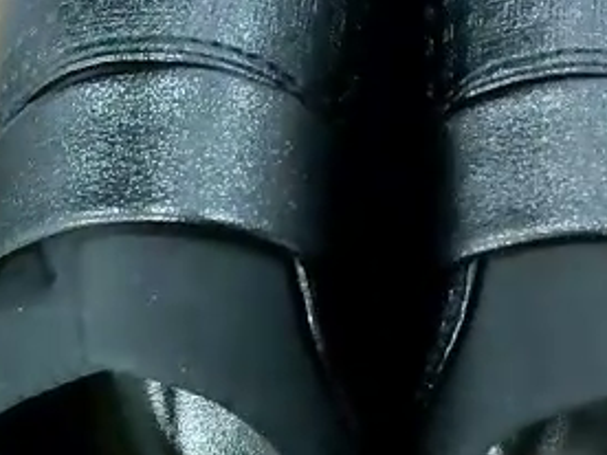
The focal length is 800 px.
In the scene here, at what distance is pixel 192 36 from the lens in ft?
0.394

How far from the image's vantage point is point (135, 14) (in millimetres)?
122

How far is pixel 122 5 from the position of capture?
0.123 metres

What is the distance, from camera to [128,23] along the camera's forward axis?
0.122 meters
